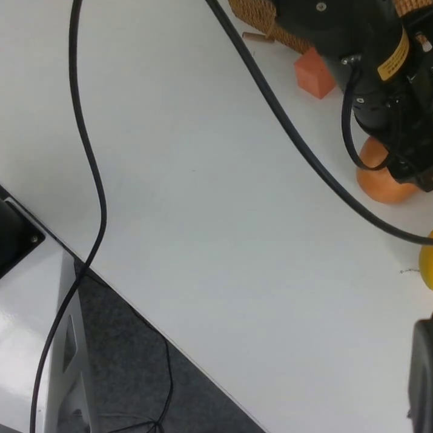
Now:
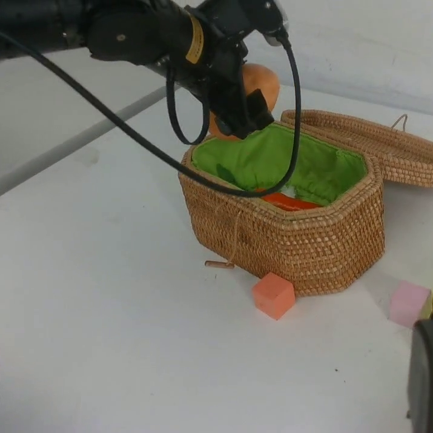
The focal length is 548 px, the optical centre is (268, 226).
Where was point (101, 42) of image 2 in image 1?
moved
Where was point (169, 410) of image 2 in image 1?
[210, 186]
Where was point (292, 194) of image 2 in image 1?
out of view
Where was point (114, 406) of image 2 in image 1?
[155, 182]
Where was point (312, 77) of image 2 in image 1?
out of view
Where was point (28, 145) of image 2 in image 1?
out of view
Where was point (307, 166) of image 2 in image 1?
out of view
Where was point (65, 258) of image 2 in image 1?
[92, 35]
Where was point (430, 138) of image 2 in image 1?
out of view
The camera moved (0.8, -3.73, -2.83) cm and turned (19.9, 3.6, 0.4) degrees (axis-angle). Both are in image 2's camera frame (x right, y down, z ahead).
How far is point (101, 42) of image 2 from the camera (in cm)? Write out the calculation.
Match in image 1: it moved, so can't triangulate
Estimated depth ~ 41.0 cm
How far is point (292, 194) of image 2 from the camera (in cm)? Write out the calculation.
Match in image 1: out of view, so can't triangulate
Estimated depth ~ 76.9 cm
